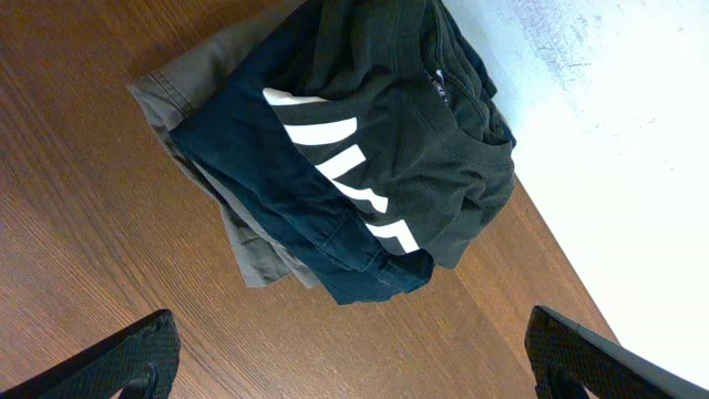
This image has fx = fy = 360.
Relative to the camera, the navy garment at (276,178) sits at a depth of 11.4 inches.
The z-distance from the camera to pixel (376,154) is 10.6 inches.
From the charcoal-black T-shirt at (388,133) to the navy garment at (276,178) it is 3.8 inches.
As the crow flies, pixel (94,74) to pixel (213,242) is 7.1 inches.
Looking through the camera, the charcoal-black T-shirt at (388,133) is about 10.6 inches away.
